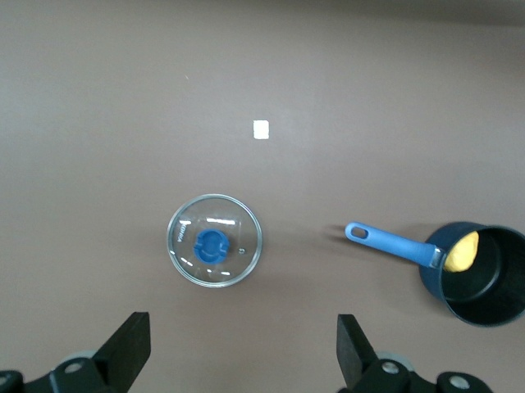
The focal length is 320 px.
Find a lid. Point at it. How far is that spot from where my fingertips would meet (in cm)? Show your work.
Where the fingertips would meet: at (245, 320), depth ≈ 16.4 cm
Lid: at (214, 239), depth ≈ 53.7 cm
Ahead = object depth - fingertip depth = 53.7 - 16.4 = 37.3 cm
Right of the fingertips ≈ -7.5 cm
Down from the fingertips ≈ 0.4 cm
Straight-line distance = √(ahead² + right² + down²) = √(37.3² + (-7.5)² + 0.4²) = 38.0 cm
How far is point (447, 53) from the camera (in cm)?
55.0
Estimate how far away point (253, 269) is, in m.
0.585
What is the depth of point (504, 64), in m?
0.553
